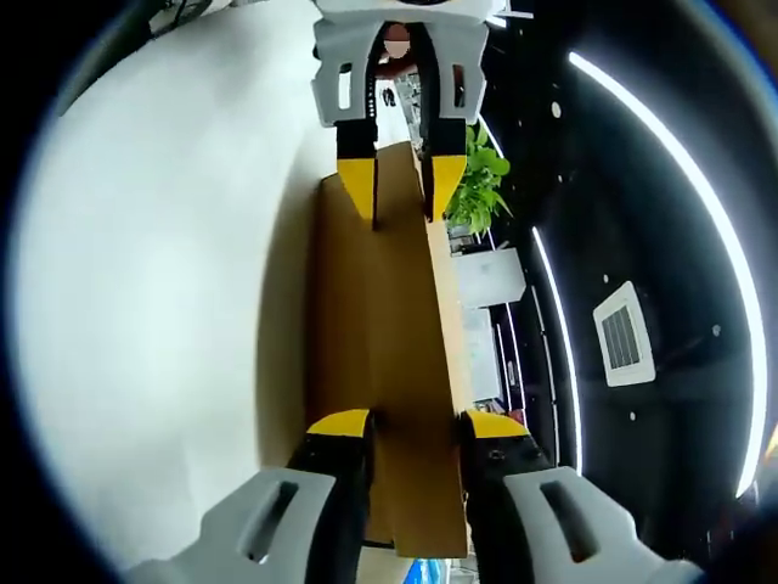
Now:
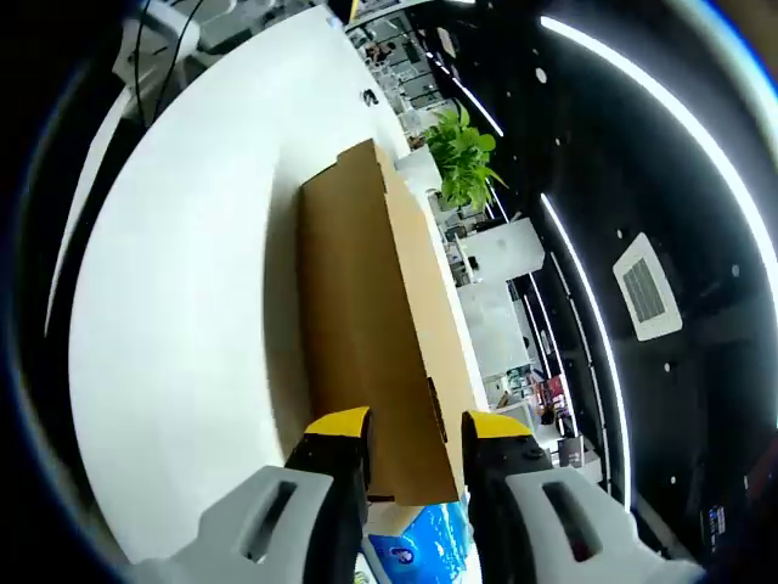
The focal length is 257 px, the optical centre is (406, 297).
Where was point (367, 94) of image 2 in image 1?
[387, 93]
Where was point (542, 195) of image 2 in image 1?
[534, 228]
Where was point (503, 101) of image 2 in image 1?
[513, 129]
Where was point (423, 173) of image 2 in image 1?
hidden
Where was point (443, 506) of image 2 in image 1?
[424, 566]
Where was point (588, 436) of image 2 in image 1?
hidden
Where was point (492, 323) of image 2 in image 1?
[468, 350]
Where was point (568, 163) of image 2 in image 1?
[565, 202]
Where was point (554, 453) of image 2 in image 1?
hidden
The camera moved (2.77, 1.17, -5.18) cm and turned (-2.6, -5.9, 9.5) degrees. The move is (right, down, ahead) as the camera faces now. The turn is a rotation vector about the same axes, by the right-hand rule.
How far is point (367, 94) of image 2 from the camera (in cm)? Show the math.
In image 1: (387, 93)
Lens distortion: too large to triangulate
Estimated depth ≈ 72.7 cm
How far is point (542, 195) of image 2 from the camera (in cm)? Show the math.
In image 1: (534, 228)
Lens distortion: too large to triangulate
Estimated depth ≈ 378.8 cm
